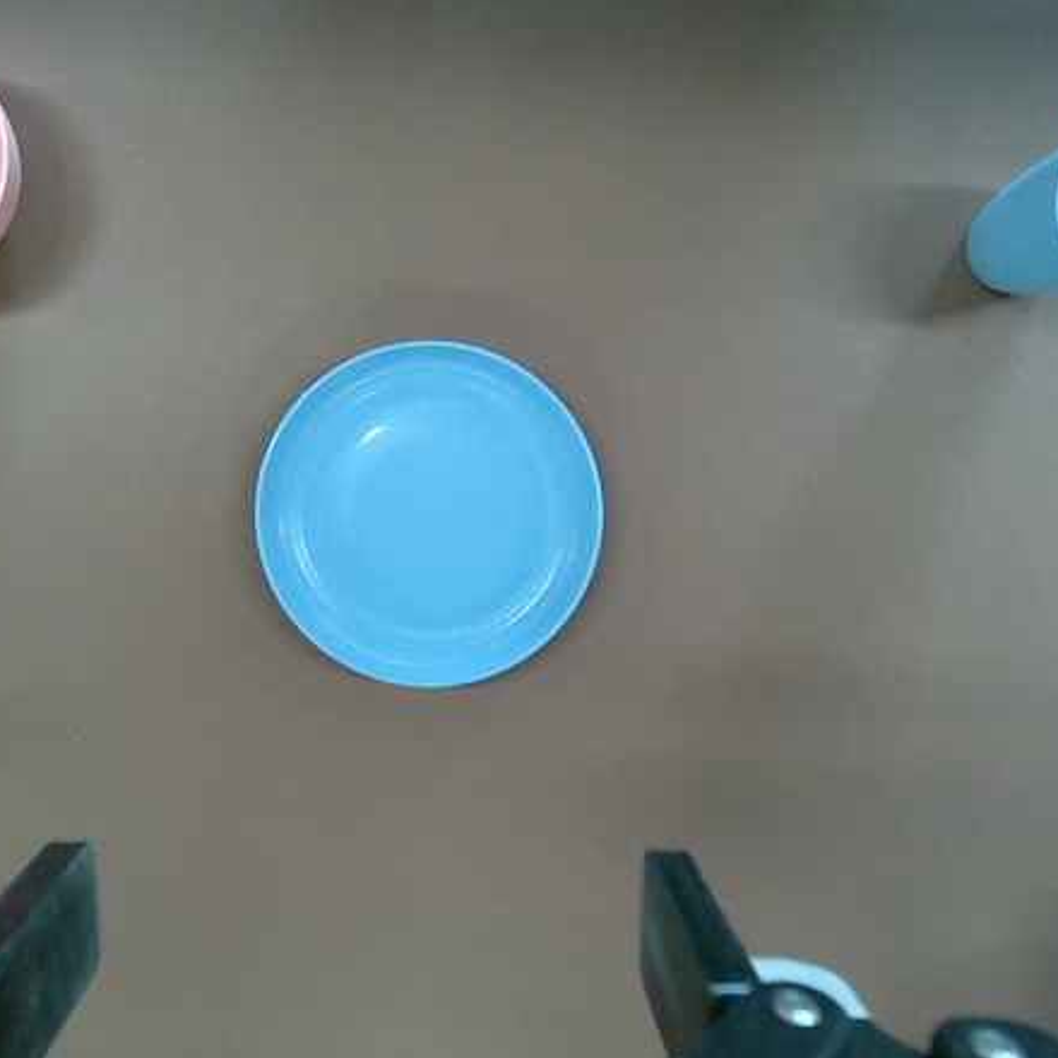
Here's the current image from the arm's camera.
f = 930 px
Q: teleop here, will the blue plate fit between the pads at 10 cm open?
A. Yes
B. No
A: B
